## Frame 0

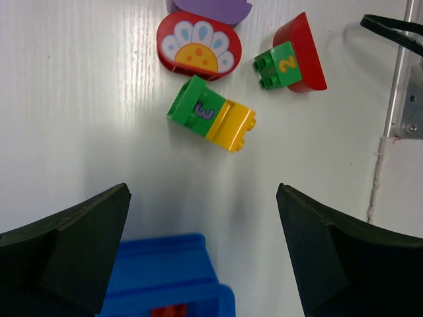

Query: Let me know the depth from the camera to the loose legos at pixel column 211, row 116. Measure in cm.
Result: 18.2 centimetres
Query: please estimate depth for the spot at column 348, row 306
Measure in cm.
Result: 7.6 centimetres
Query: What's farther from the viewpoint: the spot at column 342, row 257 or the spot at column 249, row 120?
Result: the spot at column 249, row 120
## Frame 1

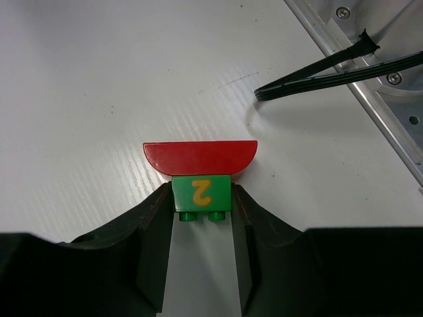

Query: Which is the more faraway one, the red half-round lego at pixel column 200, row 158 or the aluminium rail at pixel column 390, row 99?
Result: the aluminium rail
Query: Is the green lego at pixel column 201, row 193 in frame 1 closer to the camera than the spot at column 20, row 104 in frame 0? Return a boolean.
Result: true
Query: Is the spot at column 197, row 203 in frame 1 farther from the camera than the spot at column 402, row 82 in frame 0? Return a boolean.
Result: false
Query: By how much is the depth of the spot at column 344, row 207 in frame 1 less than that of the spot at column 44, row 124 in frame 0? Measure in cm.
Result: 3.5 centimetres
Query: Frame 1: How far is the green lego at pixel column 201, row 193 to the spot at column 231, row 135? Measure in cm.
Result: 5.6 centimetres
